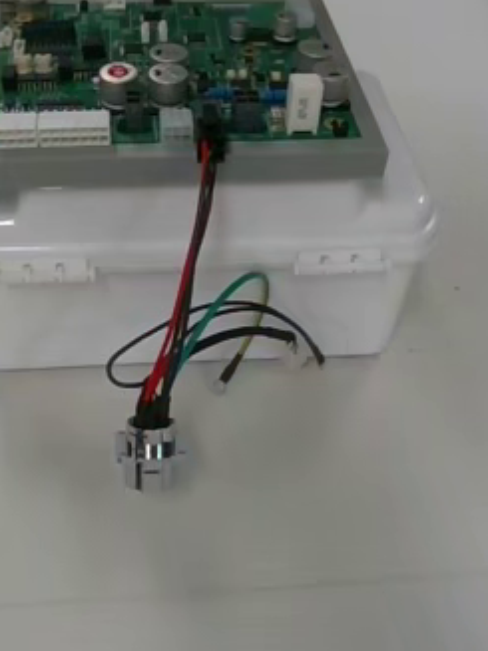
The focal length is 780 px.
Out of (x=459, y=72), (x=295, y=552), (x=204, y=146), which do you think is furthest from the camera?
(x=459, y=72)

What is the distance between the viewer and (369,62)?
2.358 ft

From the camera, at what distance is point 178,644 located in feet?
1.127

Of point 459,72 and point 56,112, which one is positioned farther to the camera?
point 459,72

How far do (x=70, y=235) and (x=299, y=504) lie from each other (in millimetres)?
175

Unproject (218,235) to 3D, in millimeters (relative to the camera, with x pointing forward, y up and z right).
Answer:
(370, 42, -12)

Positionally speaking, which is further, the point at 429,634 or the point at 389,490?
the point at 389,490

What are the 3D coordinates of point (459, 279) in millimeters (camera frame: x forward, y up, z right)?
(525, 30, 142)

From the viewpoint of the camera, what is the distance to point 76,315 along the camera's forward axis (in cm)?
40.2

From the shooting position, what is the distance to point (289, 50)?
0.407 meters

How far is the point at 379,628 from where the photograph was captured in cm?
35.6

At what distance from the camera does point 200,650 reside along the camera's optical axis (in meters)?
0.342

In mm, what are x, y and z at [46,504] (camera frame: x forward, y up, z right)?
(386, -90, -99)

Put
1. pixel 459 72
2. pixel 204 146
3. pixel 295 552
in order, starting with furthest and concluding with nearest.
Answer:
pixel 459 72
pixel 295 552
pixel 204 146

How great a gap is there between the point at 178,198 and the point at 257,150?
42 mm

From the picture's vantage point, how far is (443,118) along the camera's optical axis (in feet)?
2.176

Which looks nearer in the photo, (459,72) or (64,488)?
(64,488)

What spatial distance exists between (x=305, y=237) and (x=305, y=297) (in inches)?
1.62

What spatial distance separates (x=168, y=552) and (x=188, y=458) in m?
0.055

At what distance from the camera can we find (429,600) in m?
0.366

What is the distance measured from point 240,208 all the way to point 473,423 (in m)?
0.186

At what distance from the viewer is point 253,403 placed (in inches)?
17.32

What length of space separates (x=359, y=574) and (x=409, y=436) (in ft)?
0.293
